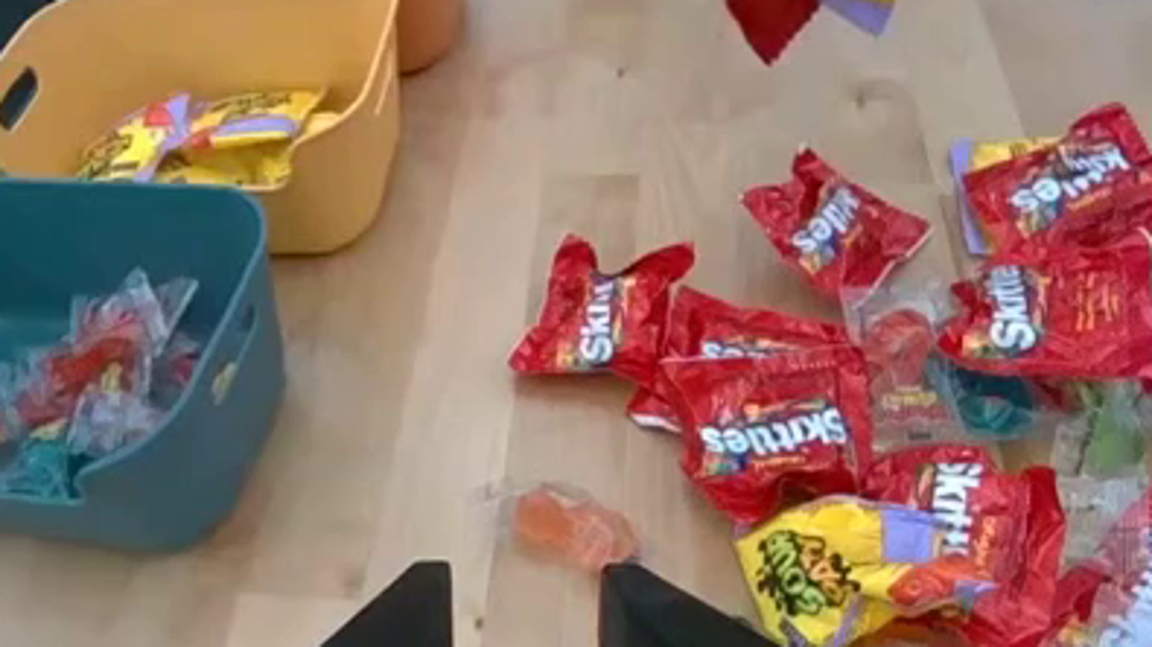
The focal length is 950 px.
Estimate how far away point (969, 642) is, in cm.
29.3
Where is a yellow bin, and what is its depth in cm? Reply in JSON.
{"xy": [121, 48], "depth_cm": 52.1}
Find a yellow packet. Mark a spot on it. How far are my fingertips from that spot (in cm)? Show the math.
Where the fingertips would meet: at (544, 603), depth ≈ 11.0 cm
Yellow packet: at (847, 569), depth ≈ 29.7 cm
Forward = object depth - fingertip depth = 29.7 - 11.0 = 18.7 cm
Right of the fingertips ≈ 11.3 cm
Down from the fingertips ≈ 2.2 cm
Total distance = √(forward² + right² + down²) = √(18.7² + 11.3² + 2.2²) = 22.0 cm
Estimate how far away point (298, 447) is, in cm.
40.1
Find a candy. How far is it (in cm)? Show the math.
Position in the image: (841, 234)
Edges: (790, 182), (888, 270)
Apparent span = √((888 - 790)² + (270 - 182)²) = 132 px
Physical span ≈ 5.8 cm
Distance from the camera = focal length · physical span / apparent span = 950 · 5.8 / 132 = 41.7 cm
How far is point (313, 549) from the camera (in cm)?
36.8
